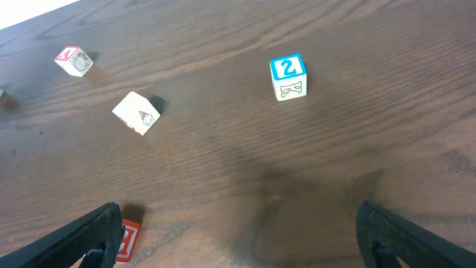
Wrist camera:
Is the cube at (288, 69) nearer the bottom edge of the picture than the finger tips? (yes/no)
No.
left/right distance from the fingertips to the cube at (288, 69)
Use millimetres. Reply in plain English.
Measured left/right from the fingertips, the cube at (288, 69) sits 47mm to the right.
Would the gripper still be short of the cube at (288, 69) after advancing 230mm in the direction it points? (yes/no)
no
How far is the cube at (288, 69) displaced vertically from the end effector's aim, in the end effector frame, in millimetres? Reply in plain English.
In the tool frame, the cube at (288, 69)'s up/down displacement from the approach line is 32mm up.
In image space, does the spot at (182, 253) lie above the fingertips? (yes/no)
No.
